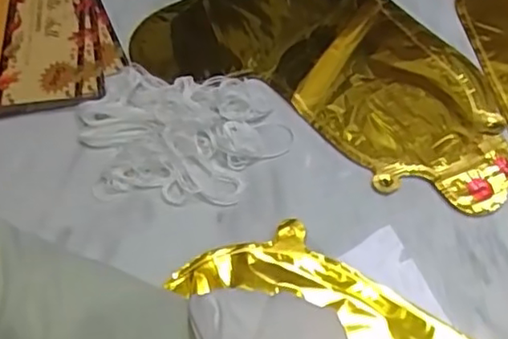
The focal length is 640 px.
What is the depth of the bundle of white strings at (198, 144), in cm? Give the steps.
Edge pixels: (76, 112), (292, 141)
Actual span ≈ 13.8 cm
Apparent span = √((292 - 76)² + (141 - 112)²) = 218 px
Depth = focal length × actual span / apparent span = 640 × 13.8 / 218 = 40.5 cm
